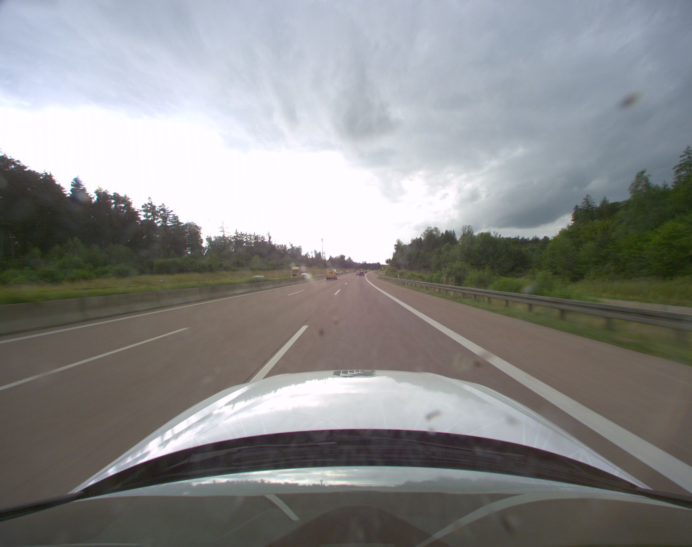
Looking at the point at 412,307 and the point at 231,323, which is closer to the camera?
the point at 231,323

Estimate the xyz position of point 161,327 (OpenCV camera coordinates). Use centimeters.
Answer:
(-568, 164, 778)

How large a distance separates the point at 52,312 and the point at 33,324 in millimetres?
646

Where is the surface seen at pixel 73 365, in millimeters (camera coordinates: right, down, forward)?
(-4827, 1610, 4505)

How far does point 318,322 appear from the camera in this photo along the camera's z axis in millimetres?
8097

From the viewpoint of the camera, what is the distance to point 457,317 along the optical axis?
8.73 meters

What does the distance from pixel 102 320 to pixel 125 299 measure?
6.18ft

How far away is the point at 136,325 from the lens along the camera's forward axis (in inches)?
324

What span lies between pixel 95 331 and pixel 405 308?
1016cm

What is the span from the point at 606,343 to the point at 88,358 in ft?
33.1

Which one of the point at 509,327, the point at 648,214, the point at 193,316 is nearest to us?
the point at 509,327

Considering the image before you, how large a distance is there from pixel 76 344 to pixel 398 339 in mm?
7384

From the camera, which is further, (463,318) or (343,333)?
(463,318)

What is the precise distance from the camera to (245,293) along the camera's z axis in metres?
21.7

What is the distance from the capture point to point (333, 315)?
31.1 ft

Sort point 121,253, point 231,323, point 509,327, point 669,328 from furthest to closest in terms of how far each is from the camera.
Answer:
point 121,253, point 231,323, point 509,327, point 669,328

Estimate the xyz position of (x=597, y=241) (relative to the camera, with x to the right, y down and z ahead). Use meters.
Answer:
(37.57, -4.52, 39.46)

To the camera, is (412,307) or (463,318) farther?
(412,307)

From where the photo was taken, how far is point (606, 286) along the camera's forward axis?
30675 mm

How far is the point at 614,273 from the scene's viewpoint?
3206 cm

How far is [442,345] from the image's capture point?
5.34m

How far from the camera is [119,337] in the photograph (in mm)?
6555

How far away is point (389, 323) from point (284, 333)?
3073mm
